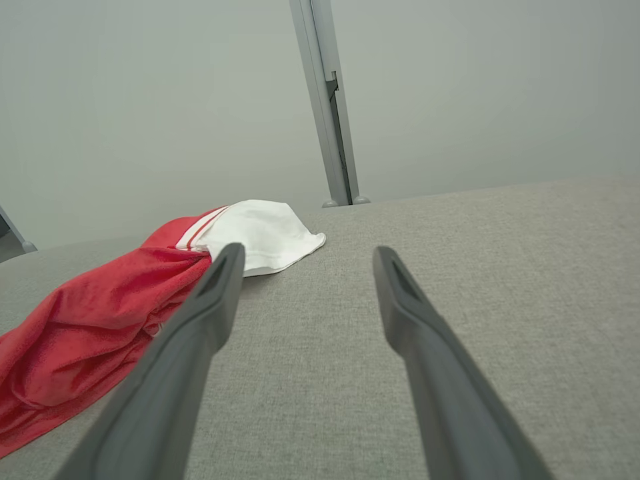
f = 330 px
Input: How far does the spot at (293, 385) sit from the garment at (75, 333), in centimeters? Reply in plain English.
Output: Between the garment at (75, 333) and the spot at (293, 385), the distance is 15.0cm.
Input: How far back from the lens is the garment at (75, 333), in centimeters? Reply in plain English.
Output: The distance between the lens and the garment at (75, 333) is 21.0cm.
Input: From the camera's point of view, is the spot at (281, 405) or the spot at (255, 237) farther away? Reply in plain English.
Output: In terms of distance to the camera, between the spot at (255, 237) and the spot at (281, 405) the larger belongs to the spot at (255, 237).
